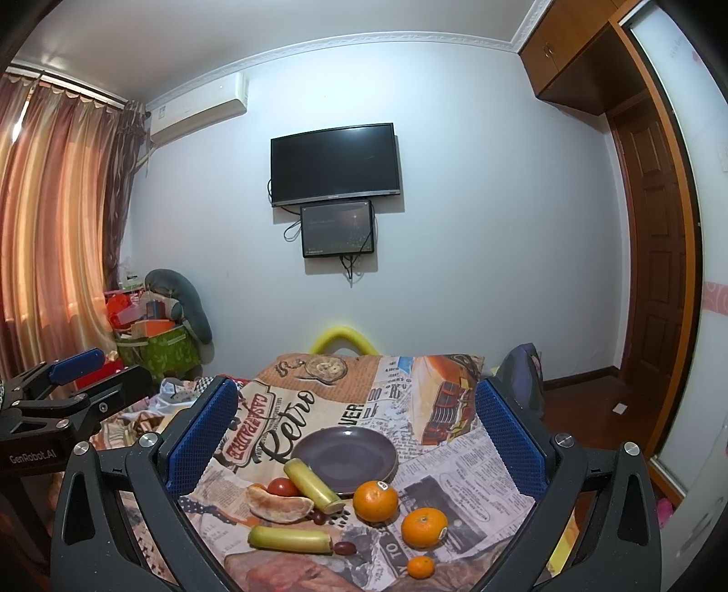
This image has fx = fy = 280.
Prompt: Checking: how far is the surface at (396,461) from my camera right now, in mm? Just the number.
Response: 442

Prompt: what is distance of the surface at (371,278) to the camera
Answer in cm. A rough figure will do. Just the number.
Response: 158

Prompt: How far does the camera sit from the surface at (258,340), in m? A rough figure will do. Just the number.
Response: 1.70

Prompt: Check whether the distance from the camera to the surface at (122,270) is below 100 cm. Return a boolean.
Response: False

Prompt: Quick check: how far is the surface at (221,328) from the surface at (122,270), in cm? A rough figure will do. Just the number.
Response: 100

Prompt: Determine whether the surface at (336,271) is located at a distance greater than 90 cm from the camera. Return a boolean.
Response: True

